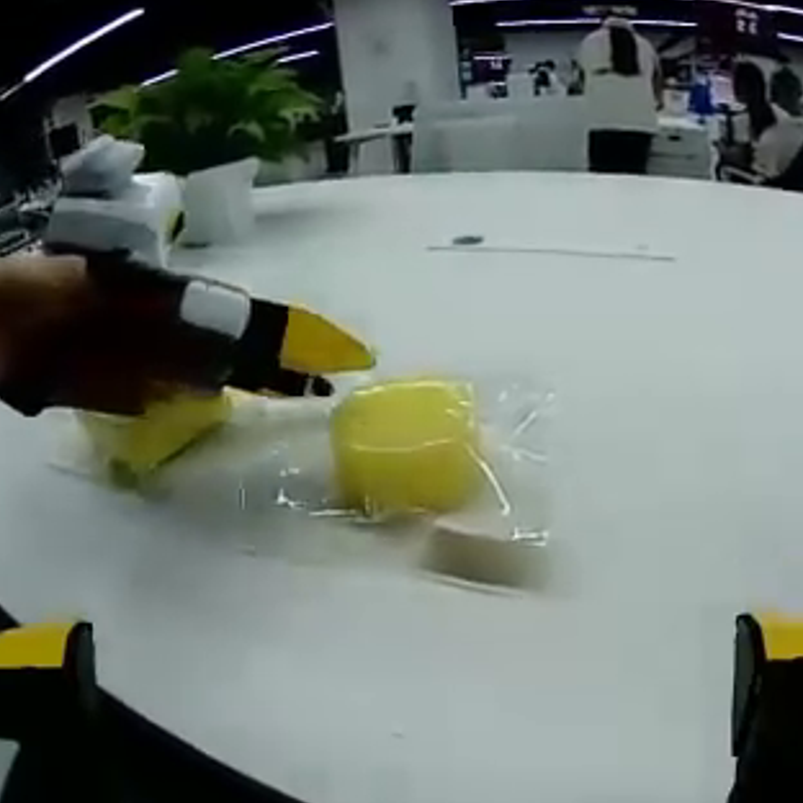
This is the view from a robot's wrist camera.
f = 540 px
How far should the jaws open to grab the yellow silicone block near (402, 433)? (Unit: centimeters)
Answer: 6.7 centimeters
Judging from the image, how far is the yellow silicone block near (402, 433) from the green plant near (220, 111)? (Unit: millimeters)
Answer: 698 millimeters
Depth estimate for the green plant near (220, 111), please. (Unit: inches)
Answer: 27.8 inches
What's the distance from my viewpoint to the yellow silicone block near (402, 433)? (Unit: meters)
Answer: 0.250 meters
